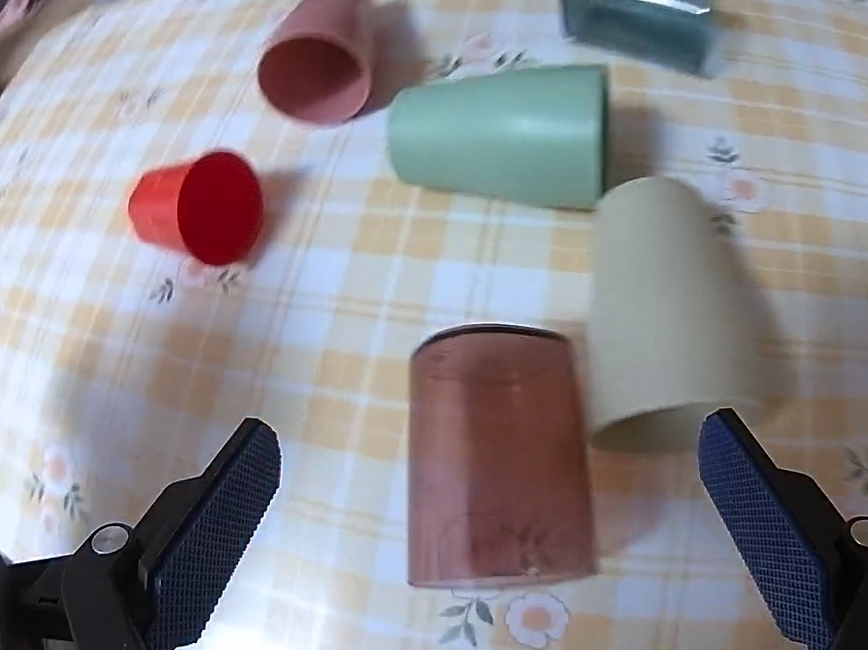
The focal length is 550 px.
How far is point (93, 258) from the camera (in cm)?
32.1
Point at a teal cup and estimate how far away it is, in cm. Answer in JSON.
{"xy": [519, 133], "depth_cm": 23.7}
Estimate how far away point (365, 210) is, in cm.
30.0
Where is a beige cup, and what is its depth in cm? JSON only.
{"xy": [670, 351], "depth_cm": 17.5}
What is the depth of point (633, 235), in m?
0.21
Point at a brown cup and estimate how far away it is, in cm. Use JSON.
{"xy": [499, 482], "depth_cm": 16.5}
